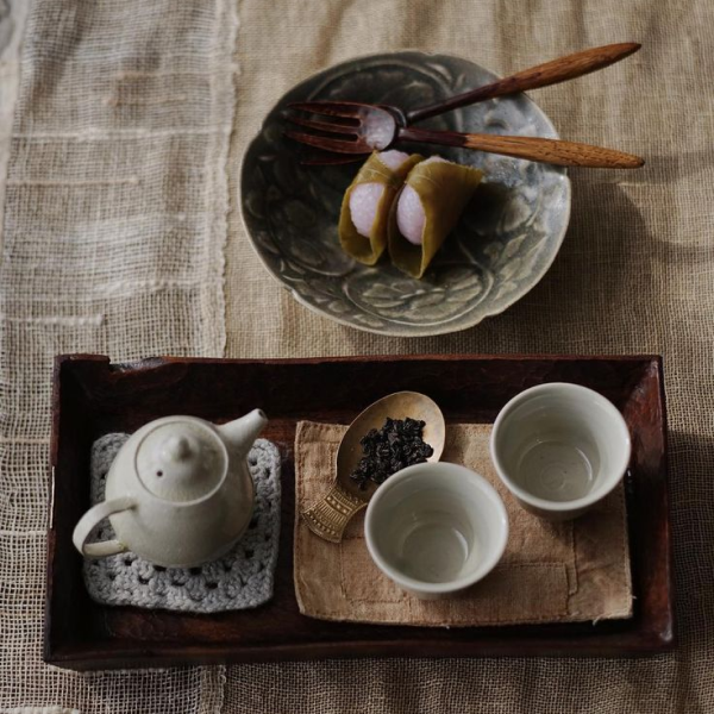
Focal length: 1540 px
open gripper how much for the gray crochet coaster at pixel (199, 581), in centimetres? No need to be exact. 10
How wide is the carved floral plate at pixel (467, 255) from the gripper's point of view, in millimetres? 184
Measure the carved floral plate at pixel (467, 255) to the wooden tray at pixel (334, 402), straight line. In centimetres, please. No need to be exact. 12
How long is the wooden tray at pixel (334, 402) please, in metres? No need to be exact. 0.31
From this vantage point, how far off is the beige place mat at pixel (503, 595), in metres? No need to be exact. 0.75
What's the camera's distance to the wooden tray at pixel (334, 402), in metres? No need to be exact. 0.81
